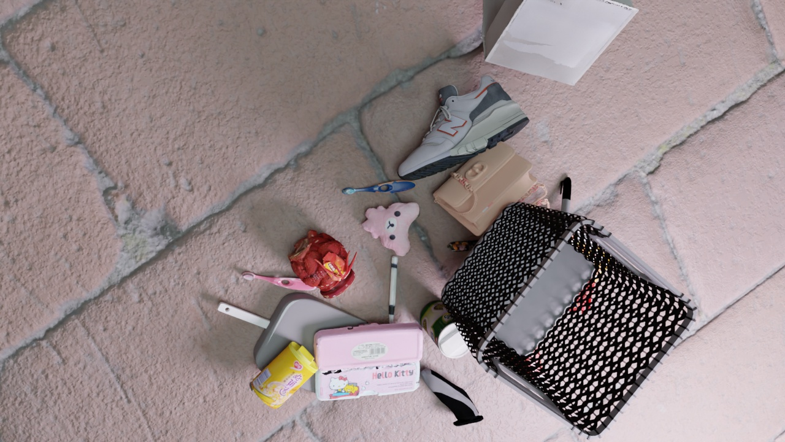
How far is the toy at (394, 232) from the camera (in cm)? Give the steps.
Edge pixels: (364, 213), (419, 213)
Actual size parallel to the image plane ≈ 9.7 cm
Apparent size = 419 − 364 = 55 px
Focal length ≈ 560 px
Depth = focal length × actual size / apparent size = 560 × 9.7 / 55 = 98.8 cm
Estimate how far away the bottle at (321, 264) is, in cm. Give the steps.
Edge pixels: (295, 243), (352, 283)
Actual size parallel to the image plane ≈ 11.9 cm
Apparent size = √((352 − 295)² + (283 − 243)²) = 70 px
Depth = focal length × actual size / apparent size = 560 × 11.9 / 70 = 95.2 cm
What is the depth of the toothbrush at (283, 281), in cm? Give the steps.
Edge pixels: (241, 275), (316, 287)
Actual size parallel to the image plane ≈ 13.5 cm
Apparent size = √((316 − 241)² + (287 − 275)²) = 76 px
Depth = focal length × actual size / apparent size = 560 × 13.5 / 76 = 99.5 cm
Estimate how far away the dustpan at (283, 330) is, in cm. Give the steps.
Edge pixels: (218, 307), (366, 322)
Actual size parallel to the image plane ≈ 26.7 cm
Apparent size = √((366 − 218)² + (322 − 307)²) = 149 px
Depth = focal length × actual size / apparent size = 560 × 26.7 / 149 = 100.3 cm
